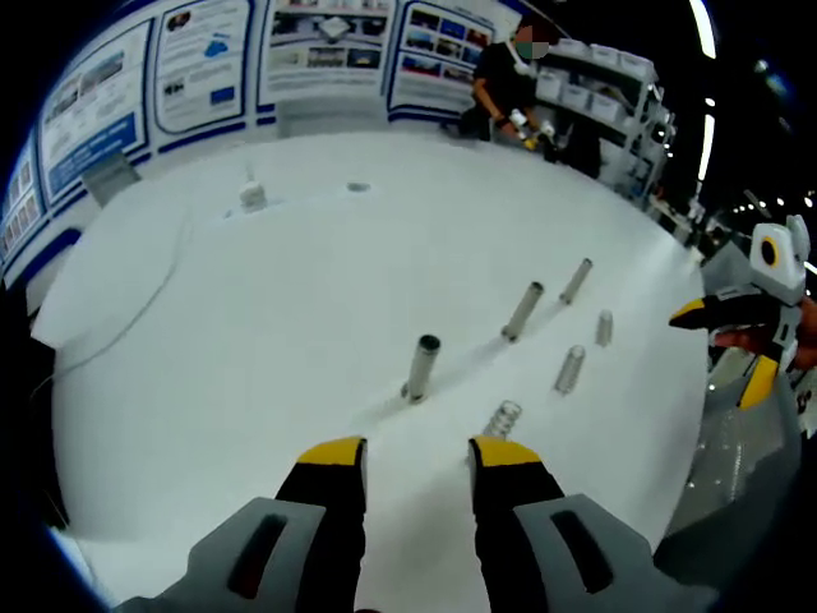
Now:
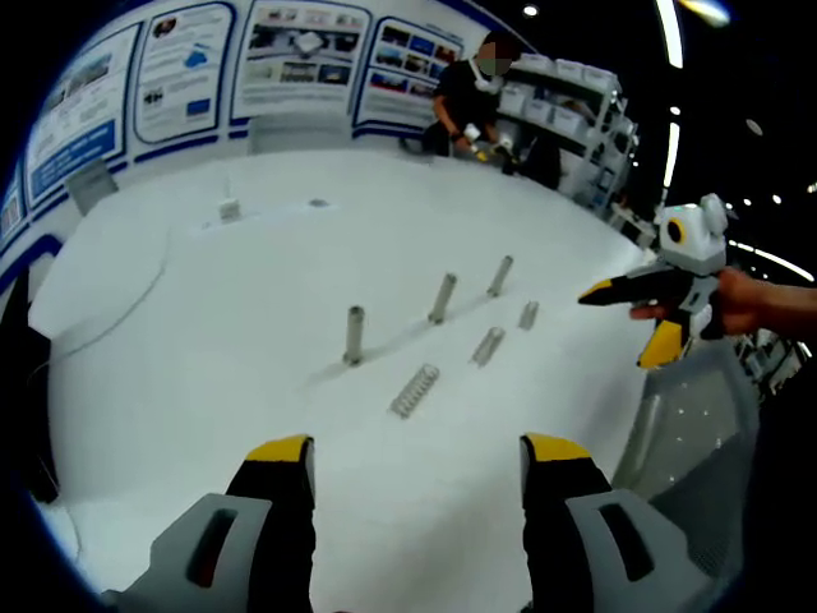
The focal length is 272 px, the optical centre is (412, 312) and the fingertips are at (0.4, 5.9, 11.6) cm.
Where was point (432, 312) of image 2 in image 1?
[507, 327]
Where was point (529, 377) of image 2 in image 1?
[611, 406]
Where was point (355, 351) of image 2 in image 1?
[419, 386]
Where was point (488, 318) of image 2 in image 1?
[563, 332]
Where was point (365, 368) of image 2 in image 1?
[431, 405]
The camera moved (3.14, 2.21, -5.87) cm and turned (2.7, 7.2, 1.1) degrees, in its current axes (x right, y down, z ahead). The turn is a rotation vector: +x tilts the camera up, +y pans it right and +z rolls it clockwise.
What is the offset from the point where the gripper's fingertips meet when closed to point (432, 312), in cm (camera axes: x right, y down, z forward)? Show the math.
Same point in image 1: (507, 327)
Lens distortion: too large to triangulate
Estimated depth ≈ 28.8 cm
Right of the camera = (x - centre x) × depth / focal length = (432 - 412) × 28.8 / 272 = 2.1 cm
Down from the camera = (y - centre y) × depth / focal length = (312 - 312) × 28.8 / 272 = 0.0 cm
Offset = (right, down, depth) - fingertips = (2.1, 0.0, 28.8) - (0.4, 5.9, 11.6) = (1.7, -5.9, 17.2) cm
Between the fingers? no
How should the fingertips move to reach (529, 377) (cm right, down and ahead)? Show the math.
Same point in image 1: (611, 406)
Lens distortion: too large to triangulate
Estimated depth ≈ 26.0 cm
Right of the camera ≈ 12.2 cm
Down from the camera ≈ 6.8 cm
Offset = (right, down, depth) - fingertips = (12.2, 6.8, 26.0) - (0.4, 5.9, 11.6) = (11.8, 0.9, 14.4) cm
Between the fingers? no
